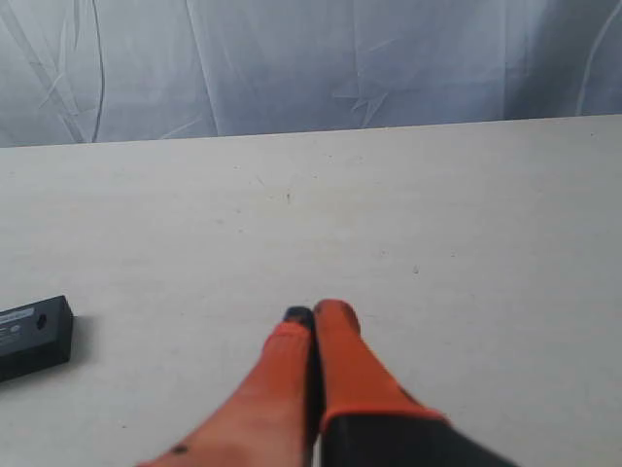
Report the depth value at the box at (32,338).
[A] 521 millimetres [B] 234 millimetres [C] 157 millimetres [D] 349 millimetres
[D] 349 millimetres
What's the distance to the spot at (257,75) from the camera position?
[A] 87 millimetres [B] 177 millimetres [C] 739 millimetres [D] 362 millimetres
[C] 739 millimetres
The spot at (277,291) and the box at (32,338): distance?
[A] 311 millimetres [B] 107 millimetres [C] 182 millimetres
[C] 182 millimetres
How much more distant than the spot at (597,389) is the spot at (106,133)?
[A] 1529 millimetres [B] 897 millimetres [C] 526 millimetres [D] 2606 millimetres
[C] 526 millimetres
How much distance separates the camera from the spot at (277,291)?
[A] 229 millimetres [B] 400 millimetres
[B] 400 millimetres
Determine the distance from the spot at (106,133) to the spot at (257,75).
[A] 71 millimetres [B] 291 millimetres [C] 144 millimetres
[B] 291 millimetres
